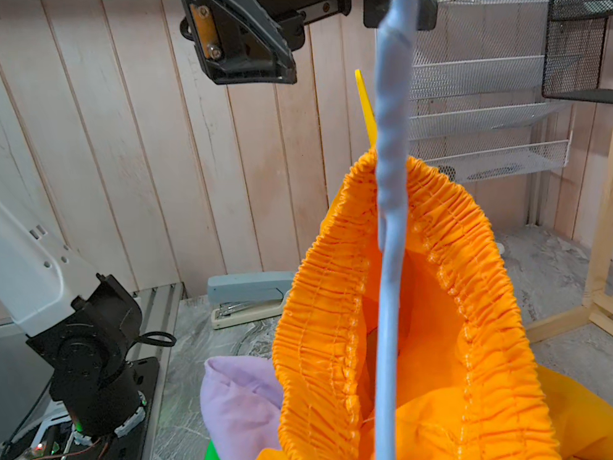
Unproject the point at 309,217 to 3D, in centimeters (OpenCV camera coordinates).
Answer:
(1.2, -1.9, 79.2)

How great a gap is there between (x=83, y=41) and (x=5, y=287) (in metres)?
0.389

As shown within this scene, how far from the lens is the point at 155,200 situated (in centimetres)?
75.0

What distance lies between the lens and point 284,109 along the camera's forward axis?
0.727 meters

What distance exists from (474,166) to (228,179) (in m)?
0.422

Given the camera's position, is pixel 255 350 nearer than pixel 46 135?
Yes

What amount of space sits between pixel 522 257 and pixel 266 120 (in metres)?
0.496

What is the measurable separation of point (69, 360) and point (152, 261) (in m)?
0.372

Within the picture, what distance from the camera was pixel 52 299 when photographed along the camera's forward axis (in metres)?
0.407

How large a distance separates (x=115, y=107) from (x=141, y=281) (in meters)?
0.268

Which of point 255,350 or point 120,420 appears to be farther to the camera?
point 255,350

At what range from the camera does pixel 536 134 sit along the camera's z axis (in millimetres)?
695

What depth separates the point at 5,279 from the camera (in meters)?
0.403

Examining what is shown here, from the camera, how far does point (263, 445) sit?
306 millimetres

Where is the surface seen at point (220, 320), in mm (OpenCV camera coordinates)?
(-120, 126, 640)

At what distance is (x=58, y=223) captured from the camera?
2.442ft

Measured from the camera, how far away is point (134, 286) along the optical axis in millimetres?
794

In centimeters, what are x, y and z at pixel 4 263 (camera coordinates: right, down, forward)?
(-24.2, 2.9, 39.8)

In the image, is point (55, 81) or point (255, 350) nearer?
point (255, 350)

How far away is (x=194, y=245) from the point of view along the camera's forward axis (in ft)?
2.567

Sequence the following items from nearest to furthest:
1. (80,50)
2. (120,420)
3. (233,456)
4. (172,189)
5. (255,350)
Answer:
(233,456) < (120,420) < (255,350) < (80,50) < (172,189)

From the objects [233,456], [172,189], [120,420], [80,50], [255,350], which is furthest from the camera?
[172,189]

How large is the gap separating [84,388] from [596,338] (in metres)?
0.578
